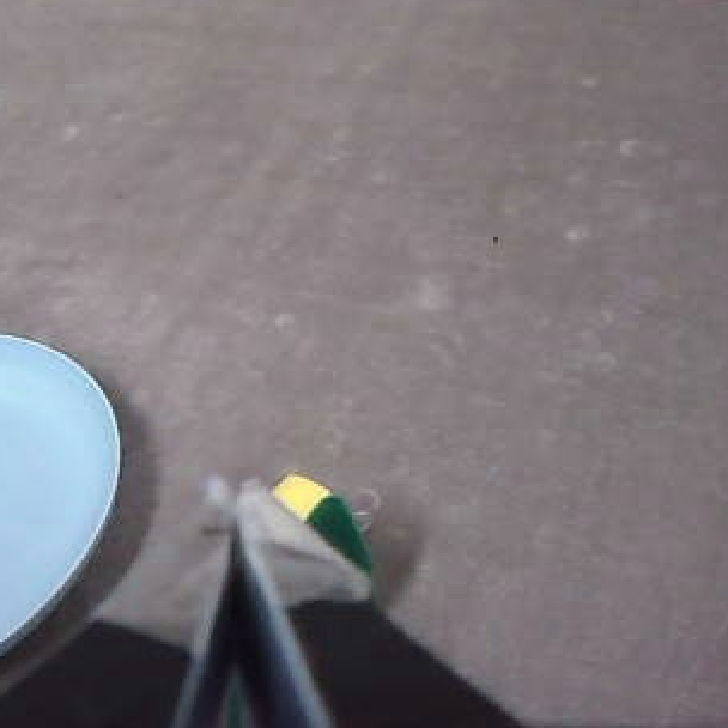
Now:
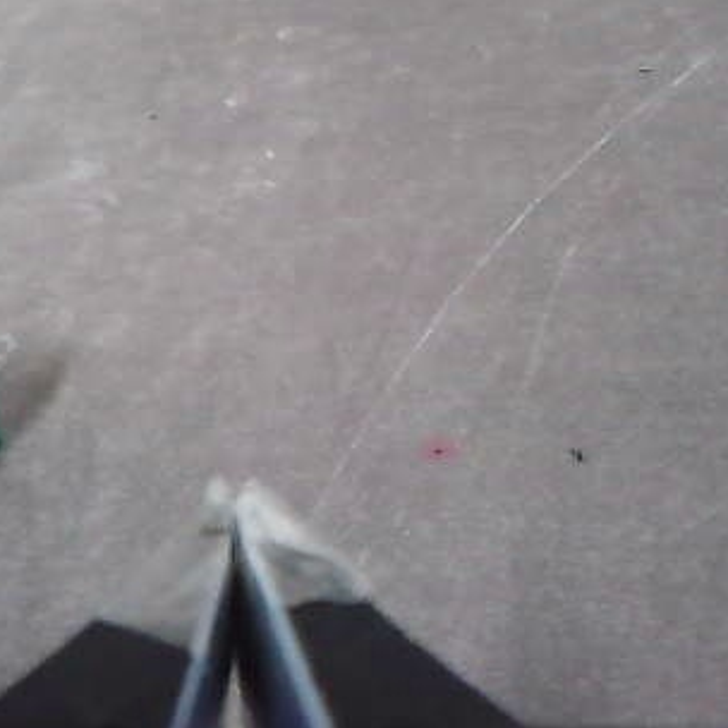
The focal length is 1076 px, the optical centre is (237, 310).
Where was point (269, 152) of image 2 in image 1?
[609, 315]
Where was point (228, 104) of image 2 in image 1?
[570, 237]
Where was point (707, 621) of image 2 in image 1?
out of view
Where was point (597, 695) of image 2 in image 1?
out of view
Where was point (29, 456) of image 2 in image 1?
hidden
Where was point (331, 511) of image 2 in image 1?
out of view
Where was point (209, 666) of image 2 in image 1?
on the gripper
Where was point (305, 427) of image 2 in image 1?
[635, 666]
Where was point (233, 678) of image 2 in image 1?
on the gripper
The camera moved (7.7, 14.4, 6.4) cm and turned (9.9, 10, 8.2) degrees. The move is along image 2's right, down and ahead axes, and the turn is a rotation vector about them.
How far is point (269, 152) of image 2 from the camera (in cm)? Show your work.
Match in image 1: (609, 315)
Lens distortion: small
With the camera's turn undone = (609, 315) rotated by (-9.9, -10, -8.2) degrees = (422, 460)
Parallax in y = 460 - 152 = 308 px
Pixels from centre = 460 - 310 = 150 px
Depth = (focal length × move down - pixels from centre × move ahead) / parallax = (1076 × 14.4 - 150 × 6.4) / 308 = (15494.4 - 960) / 308 = 14534.4 / 308 = 47.2 cm
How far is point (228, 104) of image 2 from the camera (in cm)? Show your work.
Match in image 1: (570, 237)
Lens distortion: small
With the camera's turn undone = (570, 237) rotated by (-9.9, -10, -8.2) degrees = (373, 391)
Parallax in y = 391 - 104 = 287 px
Pixels from centre = 391 - 310 = 81 px
Depth = (focal length × move down - pixels from centre × move ahead) / parallax = (1076 × 14.4 - 81 × 6.4) / 287 = (15494.4 - 518.4) / 287 = 14976 / 287 = 52.2 cm
